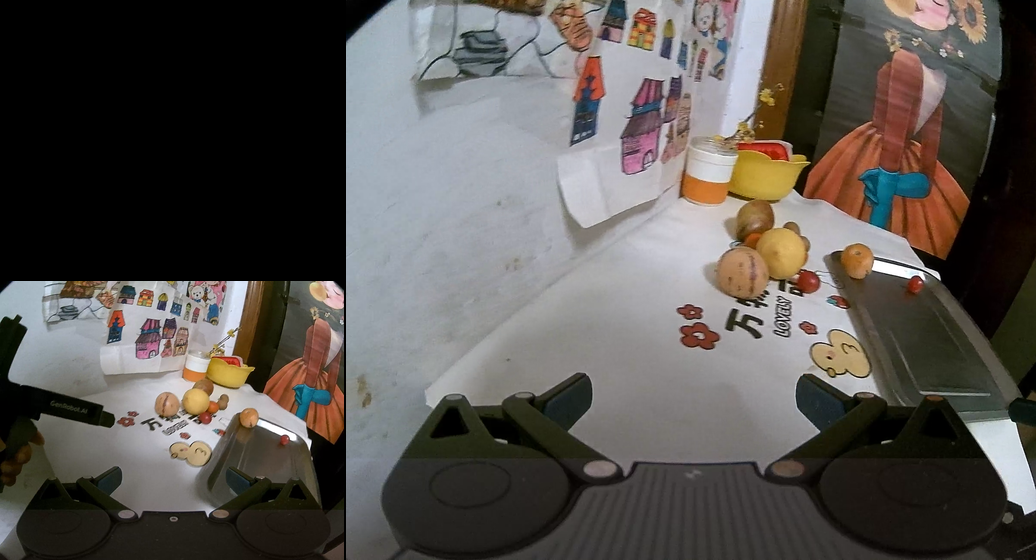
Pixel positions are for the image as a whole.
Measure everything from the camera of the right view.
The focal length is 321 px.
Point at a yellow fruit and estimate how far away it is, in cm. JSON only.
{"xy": [780, 254], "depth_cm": 31.5}
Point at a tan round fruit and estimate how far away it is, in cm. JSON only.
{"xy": [743, 273], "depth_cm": 28.2}
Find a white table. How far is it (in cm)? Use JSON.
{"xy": [614, 345], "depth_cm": 22.1}
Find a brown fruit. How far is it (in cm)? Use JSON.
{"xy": [756, 218], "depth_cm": 40.7}
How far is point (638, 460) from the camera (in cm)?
15.2
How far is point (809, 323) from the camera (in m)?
0.285
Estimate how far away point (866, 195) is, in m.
0.875
